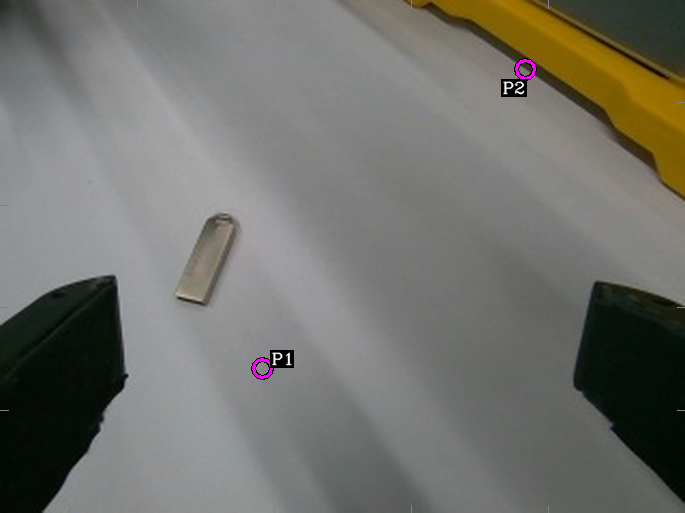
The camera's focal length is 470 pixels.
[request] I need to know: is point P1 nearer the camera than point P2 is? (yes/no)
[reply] yes
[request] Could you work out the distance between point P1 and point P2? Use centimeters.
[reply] 17.2
